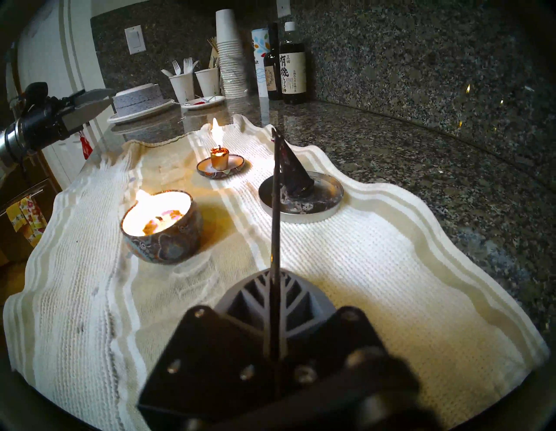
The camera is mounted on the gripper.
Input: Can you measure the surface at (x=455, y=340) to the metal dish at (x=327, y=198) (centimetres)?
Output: 14.6
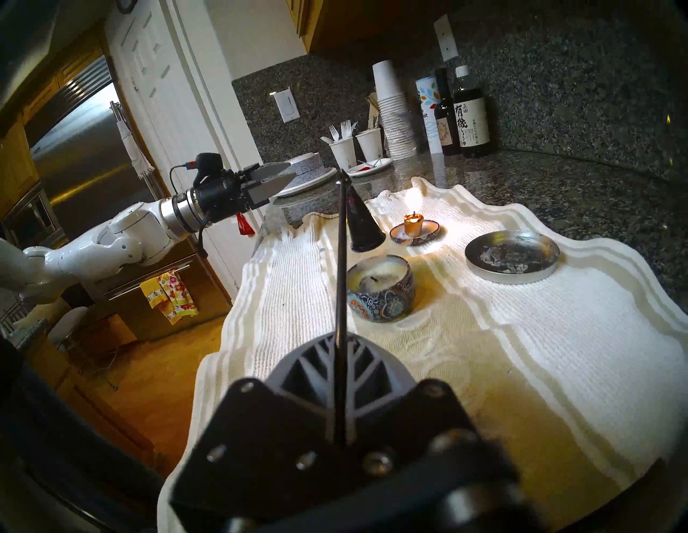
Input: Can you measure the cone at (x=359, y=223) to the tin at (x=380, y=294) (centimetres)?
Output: 5.6
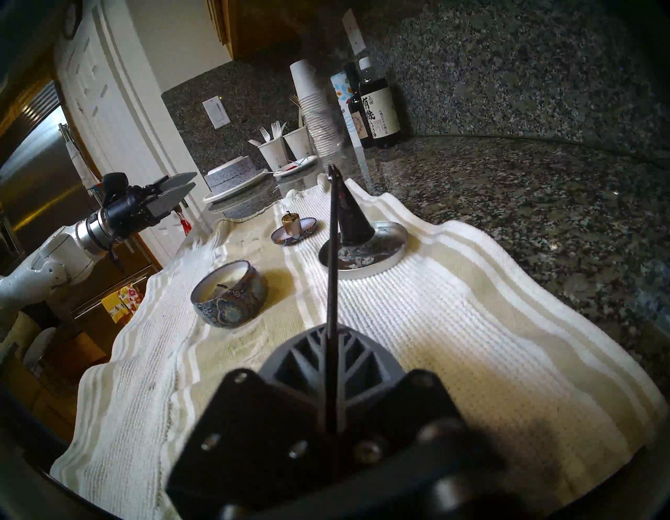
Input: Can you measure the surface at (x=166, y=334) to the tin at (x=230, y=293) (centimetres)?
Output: 10.7
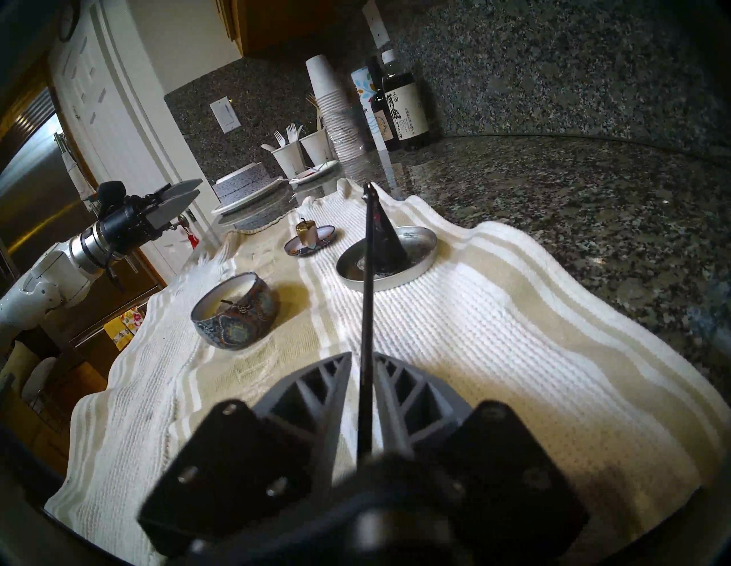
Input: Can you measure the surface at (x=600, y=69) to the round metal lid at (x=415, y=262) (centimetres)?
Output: 32.7
